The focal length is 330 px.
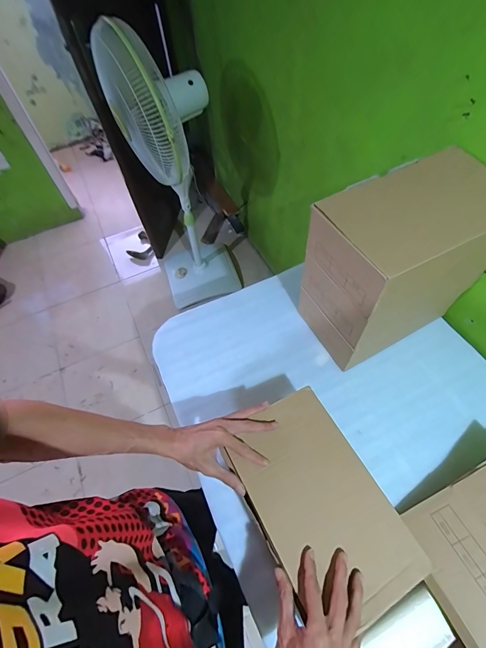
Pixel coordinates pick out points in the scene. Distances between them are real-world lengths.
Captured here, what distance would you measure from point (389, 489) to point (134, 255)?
199.6cm

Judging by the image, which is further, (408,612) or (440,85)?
(440,85)

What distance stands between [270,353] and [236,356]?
0.081 m

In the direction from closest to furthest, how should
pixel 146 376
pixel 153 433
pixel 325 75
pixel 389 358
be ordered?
pixel 153 433 → pixel 389 358 → pixel 325 75 → pixel 146 376

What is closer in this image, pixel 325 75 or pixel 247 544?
pixel 247 544

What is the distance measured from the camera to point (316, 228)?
58.6 cm

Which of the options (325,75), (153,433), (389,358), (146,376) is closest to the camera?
(153,433)

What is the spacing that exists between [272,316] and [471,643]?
0.657m

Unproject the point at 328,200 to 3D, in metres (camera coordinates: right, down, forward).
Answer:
(0.146, -0.212, 0.555)

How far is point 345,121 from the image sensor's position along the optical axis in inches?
33.78

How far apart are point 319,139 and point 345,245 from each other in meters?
0.674

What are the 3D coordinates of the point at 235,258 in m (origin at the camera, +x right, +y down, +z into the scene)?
(-0.048, -0.433, 2.144)

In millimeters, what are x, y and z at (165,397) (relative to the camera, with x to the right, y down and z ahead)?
(-389, 366, 1658)

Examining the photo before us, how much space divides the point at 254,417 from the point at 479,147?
632mm

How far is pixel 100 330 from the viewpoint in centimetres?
186.2

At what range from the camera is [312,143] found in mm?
1071

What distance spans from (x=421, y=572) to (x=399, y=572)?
0.032 m

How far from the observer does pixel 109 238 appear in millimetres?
2404

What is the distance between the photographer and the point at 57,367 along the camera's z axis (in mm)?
1741

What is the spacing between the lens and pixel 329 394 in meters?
0.734

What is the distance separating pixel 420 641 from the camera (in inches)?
20.71

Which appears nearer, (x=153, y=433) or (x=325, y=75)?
(x=153, y=433)

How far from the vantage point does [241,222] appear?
6.916 ft
